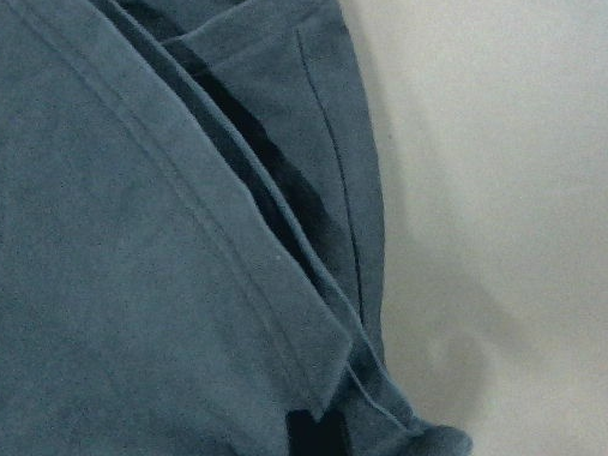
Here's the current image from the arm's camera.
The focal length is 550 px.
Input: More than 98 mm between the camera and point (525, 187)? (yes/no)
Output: yes
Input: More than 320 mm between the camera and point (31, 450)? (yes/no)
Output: no
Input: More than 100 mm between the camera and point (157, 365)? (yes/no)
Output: yes
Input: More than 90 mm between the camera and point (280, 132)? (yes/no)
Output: yes
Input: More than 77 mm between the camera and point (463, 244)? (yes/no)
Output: yes
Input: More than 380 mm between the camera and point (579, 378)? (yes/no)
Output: no
